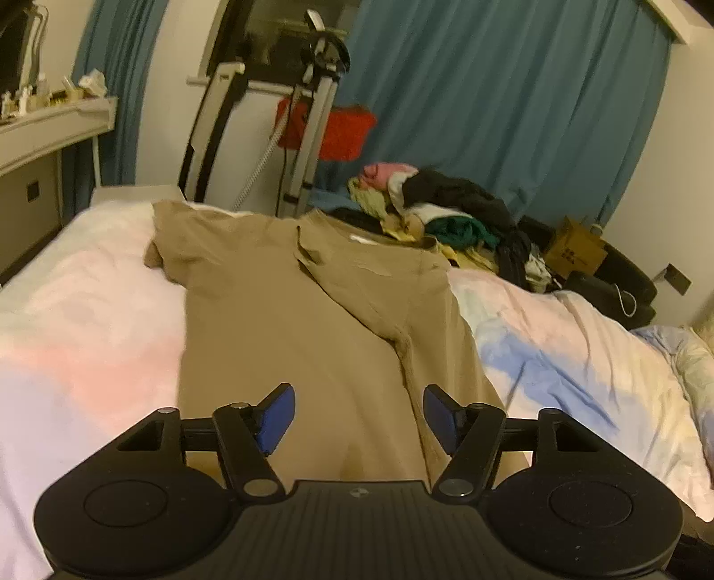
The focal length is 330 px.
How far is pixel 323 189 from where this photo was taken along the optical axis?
1376 mm

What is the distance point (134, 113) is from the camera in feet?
3.559

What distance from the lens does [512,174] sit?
4.652ft

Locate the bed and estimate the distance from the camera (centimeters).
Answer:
[80,312], 25.4 centimeters

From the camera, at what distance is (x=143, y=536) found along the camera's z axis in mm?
39

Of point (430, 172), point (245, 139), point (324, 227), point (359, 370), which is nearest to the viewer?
point (359, 370)

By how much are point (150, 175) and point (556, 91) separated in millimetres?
2090

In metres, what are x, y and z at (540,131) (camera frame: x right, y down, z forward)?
(0.874, -0.872, 1.293)

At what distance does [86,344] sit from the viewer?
235 millimetres

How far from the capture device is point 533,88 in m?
1.164

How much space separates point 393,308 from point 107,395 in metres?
0.349

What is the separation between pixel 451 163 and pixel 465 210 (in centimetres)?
42.9

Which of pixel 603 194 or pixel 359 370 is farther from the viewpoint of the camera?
pixel 603 194

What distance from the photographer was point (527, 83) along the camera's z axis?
3.826 ft

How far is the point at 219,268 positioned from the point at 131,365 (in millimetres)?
161

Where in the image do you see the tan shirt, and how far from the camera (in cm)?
[313, 321], 37.0 cm

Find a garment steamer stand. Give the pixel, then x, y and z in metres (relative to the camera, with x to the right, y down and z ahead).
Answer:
[313, 112], at (-0.141, -0.557, 0.817)

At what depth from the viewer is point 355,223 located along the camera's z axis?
116.2cm

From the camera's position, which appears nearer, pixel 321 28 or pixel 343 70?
pixel 321 28

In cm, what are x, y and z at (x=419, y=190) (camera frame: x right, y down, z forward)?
(20.0, -41.5, 111.0)
